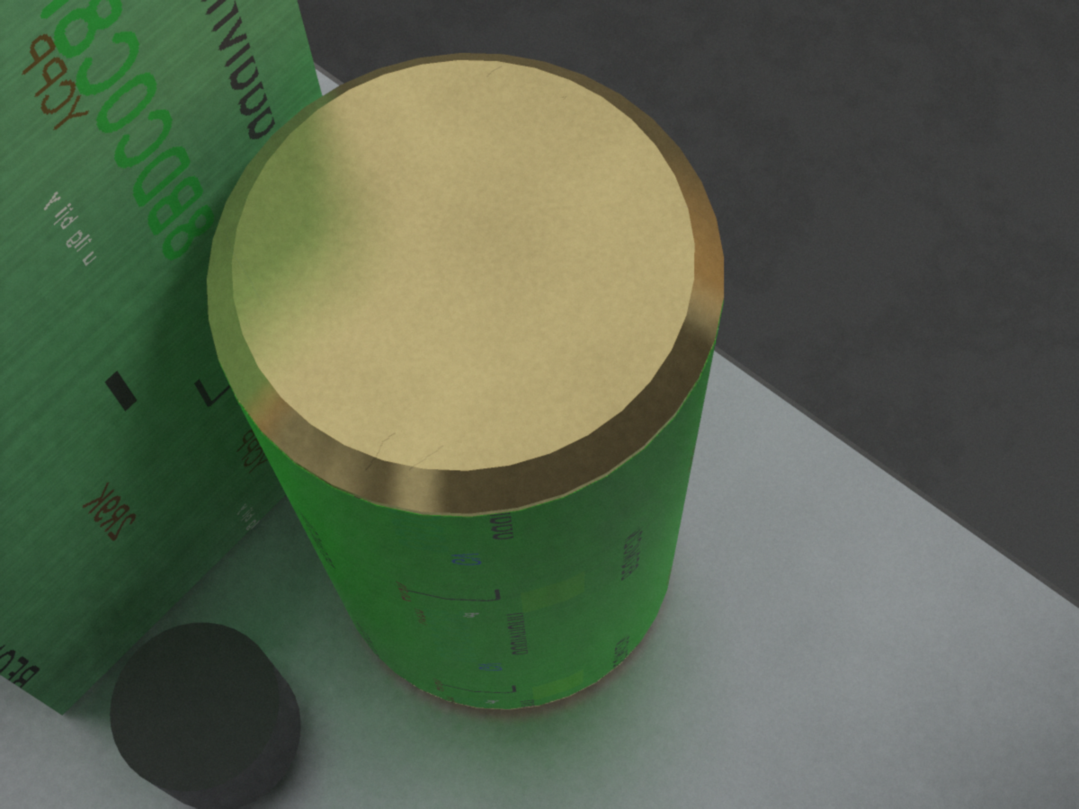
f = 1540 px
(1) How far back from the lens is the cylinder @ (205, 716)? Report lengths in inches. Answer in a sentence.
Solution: The z-distance from the camera to the cylinder @ (205, 716) is 10.7 in.
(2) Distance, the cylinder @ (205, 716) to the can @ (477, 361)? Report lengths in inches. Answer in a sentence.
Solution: The distance of the cylinder @ (205, 716) from the can @ (477, 361) is about 4.5 in.
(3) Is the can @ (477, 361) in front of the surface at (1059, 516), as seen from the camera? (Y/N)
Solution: Y.
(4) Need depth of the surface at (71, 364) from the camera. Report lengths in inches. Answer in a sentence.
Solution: The z-distance from the camera to the surface at (71, 364) is 8.5 in.
